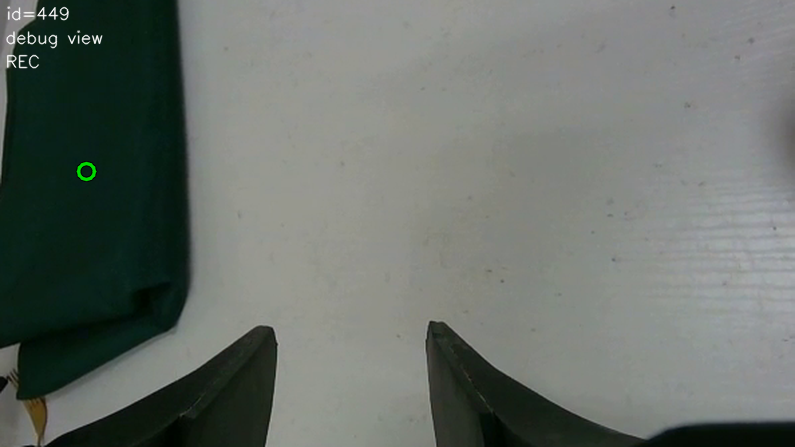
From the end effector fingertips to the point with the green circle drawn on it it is thirty-four centimetres.
